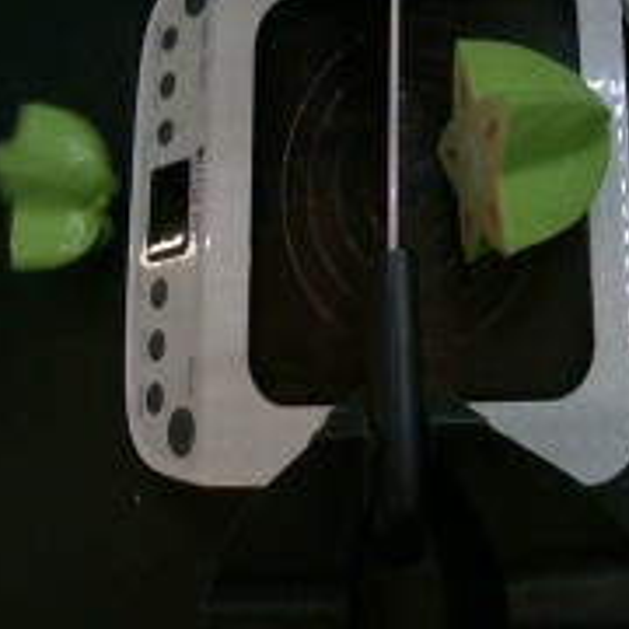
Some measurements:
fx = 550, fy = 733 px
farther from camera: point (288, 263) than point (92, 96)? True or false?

False

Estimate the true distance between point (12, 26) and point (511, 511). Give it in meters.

0.295

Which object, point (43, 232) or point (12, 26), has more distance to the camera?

point (12, 26)

